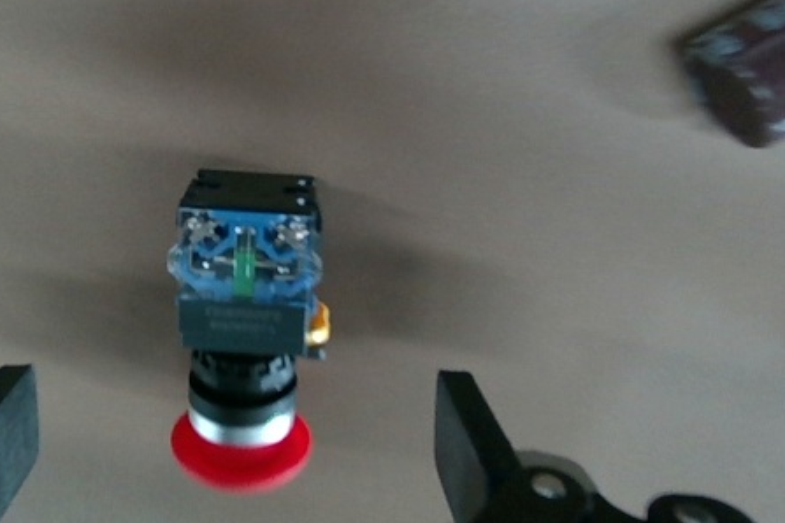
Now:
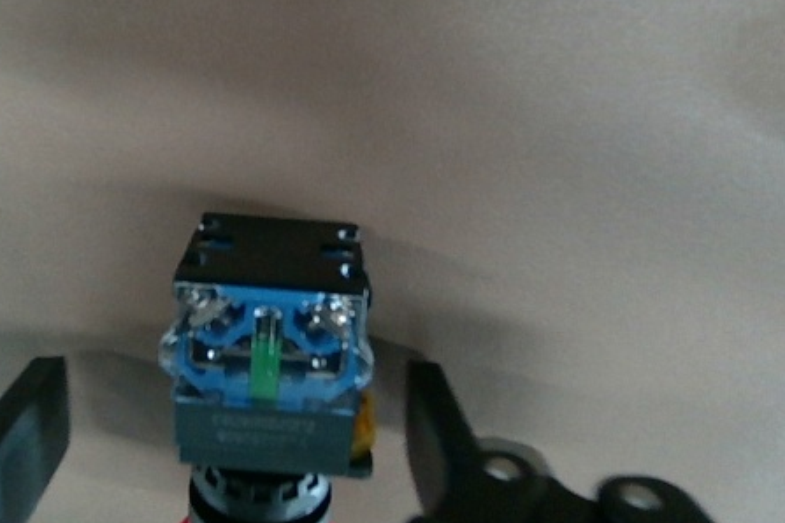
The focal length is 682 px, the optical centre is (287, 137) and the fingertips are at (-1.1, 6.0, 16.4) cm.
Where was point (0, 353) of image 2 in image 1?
[36, 285]
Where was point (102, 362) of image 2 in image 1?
[118, 293]
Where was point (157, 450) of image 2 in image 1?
[160, 365]
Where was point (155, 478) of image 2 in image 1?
[160, 385]
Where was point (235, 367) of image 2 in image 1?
[222, 273]
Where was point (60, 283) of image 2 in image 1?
[87, 227]
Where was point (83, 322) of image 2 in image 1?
[106, 256]
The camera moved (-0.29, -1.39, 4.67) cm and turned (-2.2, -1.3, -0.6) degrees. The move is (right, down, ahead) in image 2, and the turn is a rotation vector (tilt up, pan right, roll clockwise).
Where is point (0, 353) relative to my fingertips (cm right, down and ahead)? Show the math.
Match in image 1: (36, 285)
Lens distortion: small
Without the rotation = (36, 285) rotated by (2.2, 1.3, 0.6) degrees = (54, 254)
Disparity in y = 254 - 353 = -99 px
Pixels from centre = 254 - 137 = 117 px
Depth = (focal length * move down - pixels from centre * move ahead) / disparity = (682 * (-1.39) - 117 * 4.67) / (-99) = (-947.98 - 546.39) / (-99) = -1494.37 / (-99) = 15.1 cm
Right of the camera = (x - centre x) * depth / focal length = (0 - 287) * 15.1 / 682 = -6.4 cm
Down from the camera = (y - centre y) * depth / focal length = (353 - 137) * 15.1 / 682 = 4.8 cm
Offset = (right, down, depth) - fingertips = (-6.4, 4.8, 15.1) - (-1.1, 6.0, 16.4) = (-5.3, -1.2, -1.3) cm
Would closing now pinch that exact spot? no
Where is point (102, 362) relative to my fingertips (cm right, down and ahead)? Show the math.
Match in image 1: (118, 293)
Lens distortion: small
Without the rotation = (118, 293) rotated by (2.2, 1.3, 0.6) degrees = (134, 263)
Disparity in y = 263 - 362 = -99 px
Pixels from centre = 263 - 137 = 126 px
Depth = (focal length * move down - pixels from centre * move ahead) / disparity = (682 * (-1.39) - 126 * 4.67) / (-99) = (-947.98 - 588.42) / (-99) = -1536.4 / (-99) = 15.5 cm
Right of the camera = (x - centre x) * depth / focal length = (102 - 287) * 15.5 / 682 = -4.2 cm
Down from the camera = (y - centre y) * depth / focal length = (362 - 137) * 15.5 / 682 = 5.1 cm
Offset = (right, down, depth) - fingertips = (-4.2, 5.1, 15.5) - (-1.1, 6.0, 16.4) = (-3.1, -0.9, -0.9) cm
Would closing now pinch that exact spot? maybe
